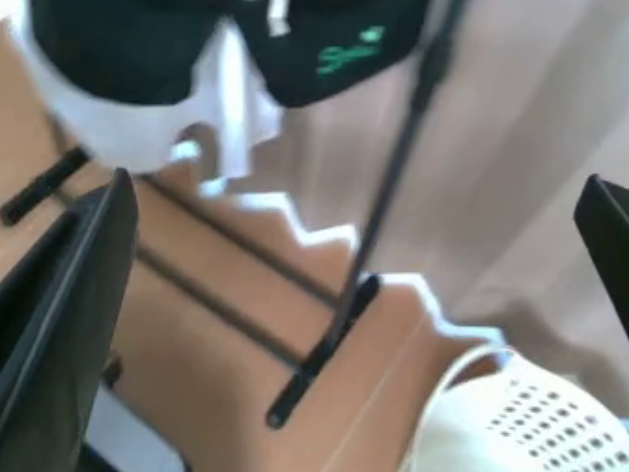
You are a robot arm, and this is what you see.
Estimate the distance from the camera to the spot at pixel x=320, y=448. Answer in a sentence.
The photo places the spot at pixel x=320, y=448 at a depth of 1.18 metres.
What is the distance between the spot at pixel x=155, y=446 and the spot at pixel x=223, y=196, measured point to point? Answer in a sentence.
A straight line from the spot at pixel x=155, y=446 to the spot at pixel x=223, y=196 would be 0.69 metres long.
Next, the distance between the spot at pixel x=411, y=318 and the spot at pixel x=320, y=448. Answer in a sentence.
The spot at pixel x=320, y=448 lies at a distance from the spot at pixel x=411, y=318 of about 0.35 metres.
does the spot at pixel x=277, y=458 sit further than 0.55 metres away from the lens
yes
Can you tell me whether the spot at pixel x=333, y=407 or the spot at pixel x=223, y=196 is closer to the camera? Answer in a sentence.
Of the spot at pixel x=223, y=196 and the spot at pixel x=333, y=407, the one nearer the lens is the spot at pixel x=333, y=407.
